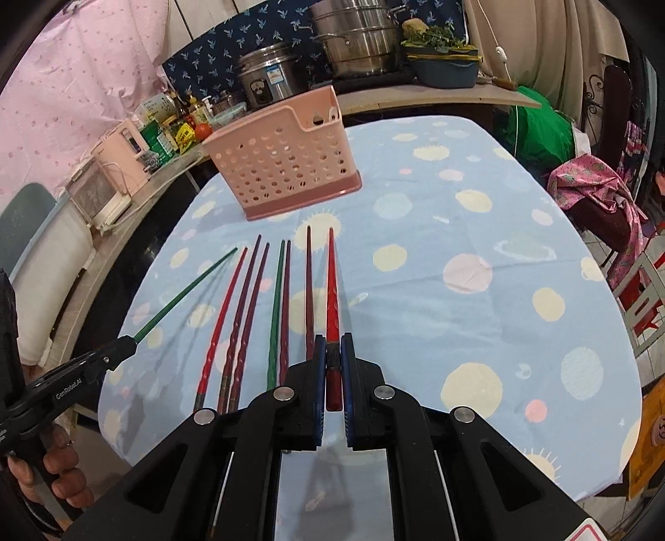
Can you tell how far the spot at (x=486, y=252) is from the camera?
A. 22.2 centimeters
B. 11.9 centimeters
A. 22.2 centimeters
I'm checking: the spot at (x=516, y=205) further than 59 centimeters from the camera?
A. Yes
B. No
B. No
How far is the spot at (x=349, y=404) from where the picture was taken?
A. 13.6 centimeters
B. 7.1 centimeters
B. 7.1 centimeters
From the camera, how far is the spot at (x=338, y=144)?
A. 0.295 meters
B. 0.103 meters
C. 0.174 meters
A. 0.295 meters
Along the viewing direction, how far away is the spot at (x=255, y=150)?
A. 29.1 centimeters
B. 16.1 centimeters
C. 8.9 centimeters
A. 29.1 centimeters
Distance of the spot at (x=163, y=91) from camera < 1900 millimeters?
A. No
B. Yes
B. Yes
